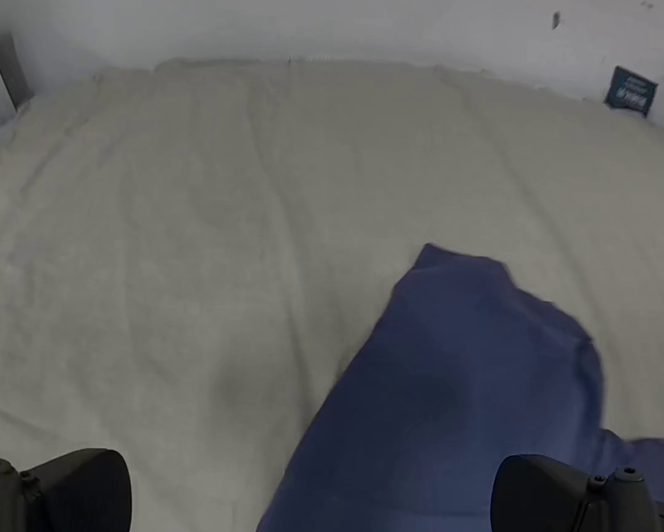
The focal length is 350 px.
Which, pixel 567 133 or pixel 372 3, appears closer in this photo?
pixel 567 133

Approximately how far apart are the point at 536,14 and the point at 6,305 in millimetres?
1104

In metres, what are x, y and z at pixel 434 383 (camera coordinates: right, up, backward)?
(0.066, -0.074, -0.208)

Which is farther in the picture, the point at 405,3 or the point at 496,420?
the point at 405,3

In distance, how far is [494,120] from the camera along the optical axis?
19.16 inches

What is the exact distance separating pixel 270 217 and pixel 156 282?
0.12 meters

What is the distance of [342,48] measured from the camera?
0.75 metres

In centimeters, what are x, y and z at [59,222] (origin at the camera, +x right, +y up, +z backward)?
(-30.5, 5.4, -31.3)

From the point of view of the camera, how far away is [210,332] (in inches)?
9.17

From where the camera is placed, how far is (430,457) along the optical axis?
17.9cm

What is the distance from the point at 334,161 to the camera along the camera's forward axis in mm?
374

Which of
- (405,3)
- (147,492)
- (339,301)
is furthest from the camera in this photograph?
(405,3)

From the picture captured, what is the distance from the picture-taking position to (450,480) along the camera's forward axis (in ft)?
0.56

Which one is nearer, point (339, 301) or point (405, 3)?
point (339, 301)

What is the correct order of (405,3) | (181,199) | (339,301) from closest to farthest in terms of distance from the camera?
(339,301) < (181,199) < (405,3)

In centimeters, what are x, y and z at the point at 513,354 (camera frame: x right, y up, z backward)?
(12.7, -5.9, -21.7)

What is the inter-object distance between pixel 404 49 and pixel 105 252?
2.599 ft

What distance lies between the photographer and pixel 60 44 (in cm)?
71.5

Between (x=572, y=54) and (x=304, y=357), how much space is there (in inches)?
39.04

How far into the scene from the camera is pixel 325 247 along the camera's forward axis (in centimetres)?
28.7

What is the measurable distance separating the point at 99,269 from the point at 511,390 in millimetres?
343

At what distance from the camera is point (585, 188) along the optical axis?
1.228 ft

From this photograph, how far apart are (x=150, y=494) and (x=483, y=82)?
0.82 meters
